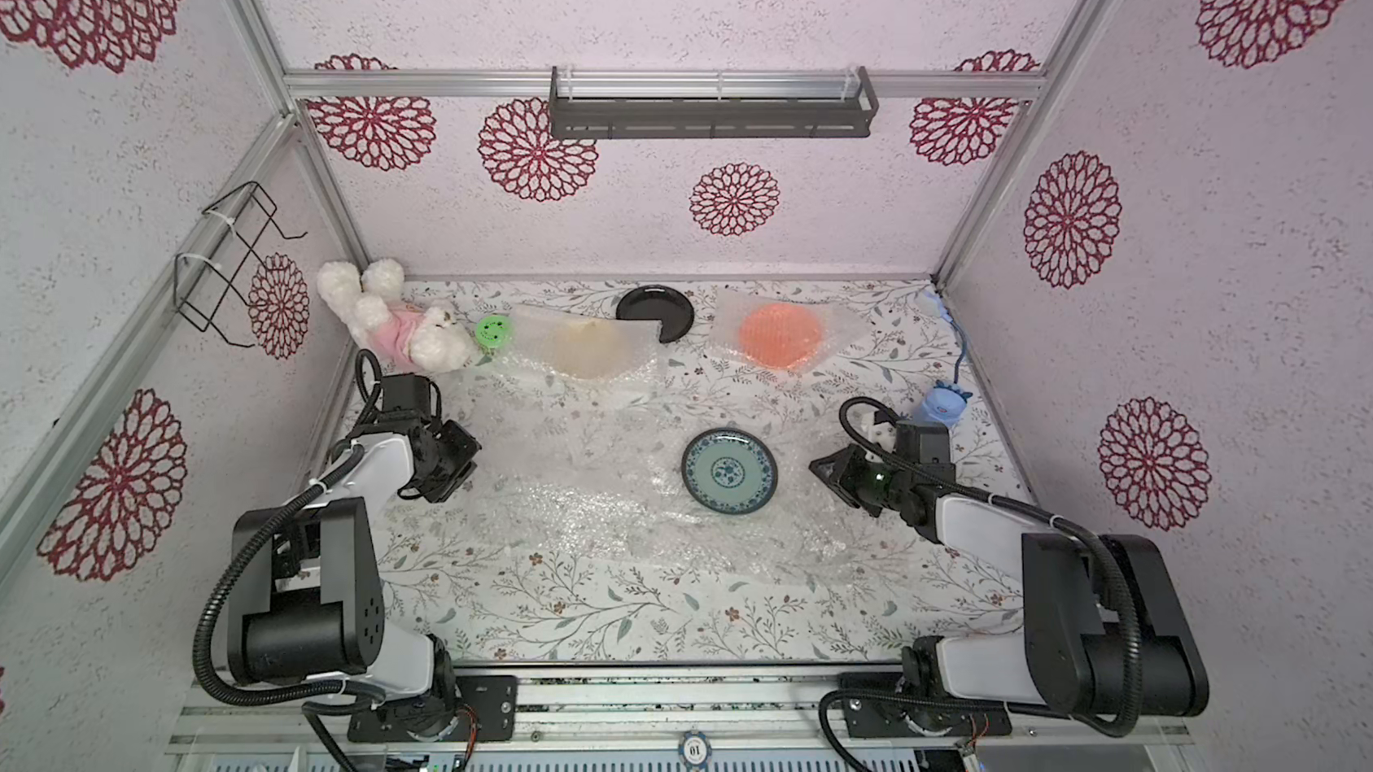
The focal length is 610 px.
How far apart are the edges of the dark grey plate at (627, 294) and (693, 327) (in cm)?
14.3
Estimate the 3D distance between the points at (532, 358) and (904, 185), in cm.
75.0
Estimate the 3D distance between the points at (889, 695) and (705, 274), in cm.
79.4
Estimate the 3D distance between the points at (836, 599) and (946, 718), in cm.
18.1
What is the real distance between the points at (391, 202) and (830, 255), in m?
0.872
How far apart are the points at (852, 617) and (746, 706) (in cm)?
18.8
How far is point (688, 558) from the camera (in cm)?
85.8
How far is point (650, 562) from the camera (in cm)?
86.9
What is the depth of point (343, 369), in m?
1.151
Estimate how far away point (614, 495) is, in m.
0.908
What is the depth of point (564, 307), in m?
1.190
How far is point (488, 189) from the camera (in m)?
1.113
